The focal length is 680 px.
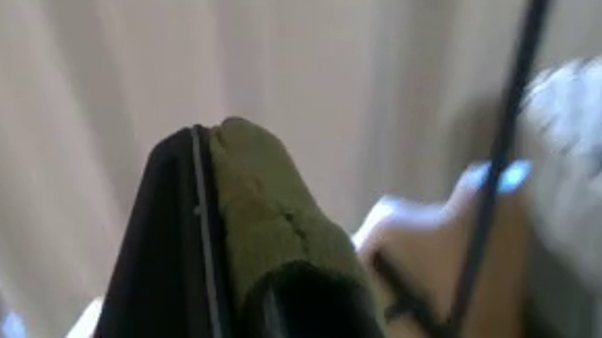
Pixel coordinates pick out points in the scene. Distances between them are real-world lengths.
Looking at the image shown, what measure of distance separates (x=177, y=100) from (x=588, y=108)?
507mm

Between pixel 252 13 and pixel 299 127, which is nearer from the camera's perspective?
pixel 252 13

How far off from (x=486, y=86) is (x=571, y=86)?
10.13 inches

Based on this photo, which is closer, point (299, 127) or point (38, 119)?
point (38, 119)

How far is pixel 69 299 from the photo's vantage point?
1011 millimetres

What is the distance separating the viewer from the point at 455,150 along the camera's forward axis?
1.206 metres

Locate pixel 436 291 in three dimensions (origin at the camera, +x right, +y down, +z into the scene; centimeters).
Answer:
(21.6, 20.4, 118.0)

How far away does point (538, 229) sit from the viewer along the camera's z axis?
0.906 meters

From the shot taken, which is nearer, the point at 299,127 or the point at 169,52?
the point at 169,52

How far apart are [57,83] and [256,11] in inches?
10.31

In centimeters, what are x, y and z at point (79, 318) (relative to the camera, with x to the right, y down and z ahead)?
(-36.1, 24.6, 105.5)

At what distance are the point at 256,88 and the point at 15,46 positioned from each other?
33.3 cm

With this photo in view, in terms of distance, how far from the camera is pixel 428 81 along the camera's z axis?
104.8 cm

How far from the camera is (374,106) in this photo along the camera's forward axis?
1.025 metres

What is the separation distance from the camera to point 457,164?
1.237 meters

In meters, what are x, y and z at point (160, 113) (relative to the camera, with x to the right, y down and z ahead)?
(-0.184, -0.073, 0.864)

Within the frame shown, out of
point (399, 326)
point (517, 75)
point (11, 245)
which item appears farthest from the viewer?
point (399, 326)

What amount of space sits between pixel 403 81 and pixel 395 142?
0.122m

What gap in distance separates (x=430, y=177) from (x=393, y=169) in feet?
0.326

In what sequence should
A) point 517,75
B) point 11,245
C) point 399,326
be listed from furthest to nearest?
point 399,326, point 11,245, point 517,75

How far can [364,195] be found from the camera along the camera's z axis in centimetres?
117.2

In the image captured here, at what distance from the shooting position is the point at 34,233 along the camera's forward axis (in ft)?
2.907

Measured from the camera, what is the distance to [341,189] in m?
1.128
